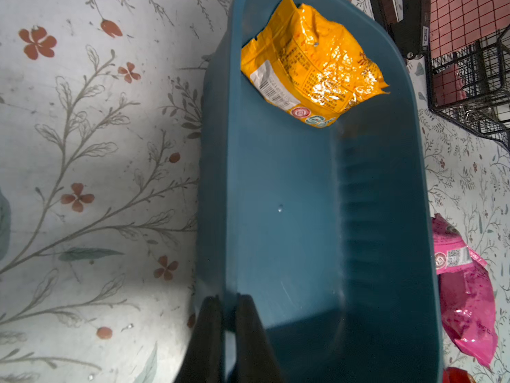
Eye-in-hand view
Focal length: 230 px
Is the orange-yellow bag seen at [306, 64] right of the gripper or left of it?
right
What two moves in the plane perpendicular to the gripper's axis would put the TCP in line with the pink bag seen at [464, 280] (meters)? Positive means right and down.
[+0.272, +0.128]
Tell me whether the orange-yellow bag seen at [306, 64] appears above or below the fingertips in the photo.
Above.
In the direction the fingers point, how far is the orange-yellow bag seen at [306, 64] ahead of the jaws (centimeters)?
10.5
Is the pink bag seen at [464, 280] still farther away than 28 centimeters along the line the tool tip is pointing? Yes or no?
No.
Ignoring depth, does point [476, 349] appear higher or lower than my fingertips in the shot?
Lower.
